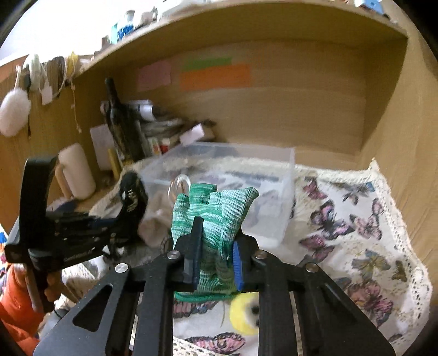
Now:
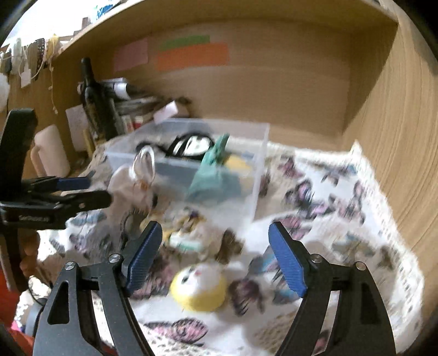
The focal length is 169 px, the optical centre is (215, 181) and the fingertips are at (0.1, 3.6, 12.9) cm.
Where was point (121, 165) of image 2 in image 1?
[155, 191]
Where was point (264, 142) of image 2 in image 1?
[289, 166]
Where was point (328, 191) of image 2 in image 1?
[349, 211]
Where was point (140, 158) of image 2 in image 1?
[175, 186]
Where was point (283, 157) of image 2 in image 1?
[307, 178]
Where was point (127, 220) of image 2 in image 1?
[166, 244]
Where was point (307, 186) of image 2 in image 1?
[330, 206]
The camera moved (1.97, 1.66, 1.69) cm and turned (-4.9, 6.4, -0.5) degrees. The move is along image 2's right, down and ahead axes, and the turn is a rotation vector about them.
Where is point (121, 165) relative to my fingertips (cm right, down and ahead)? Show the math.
Same point in image 1: (155, 191)
Lens distortion: too large to triangulate
Estimated depth ≈ 24.5 cm
Right of the camera ≈ -15.3 cm
Down from the camera ≈ -2.6 cm
From the fingertips = (right, down, depth) - fingertips = (-15.3, -2.6, 24.5) - (0.1, 3.6, 12.9) = (-15.4, -6.2, 11.6) cm
Between the fingers? no
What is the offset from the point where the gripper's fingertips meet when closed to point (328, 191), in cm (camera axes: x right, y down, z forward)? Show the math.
Same point in image 1: (349, 211)
Lens distortion: too large to triangulate
Estimated depth ≈ 22.9 cm
Right of the camera ≈ 18.3 cm
Down from the camera ≈ 1.6 cm
From the fingertips = (right, down, depth) - fingertips = (18.3, 1.6, 22.9) - (0.1, 3.6, 12.9) = (18.2, -2.0, 10.0) cm
Between the fingers? no
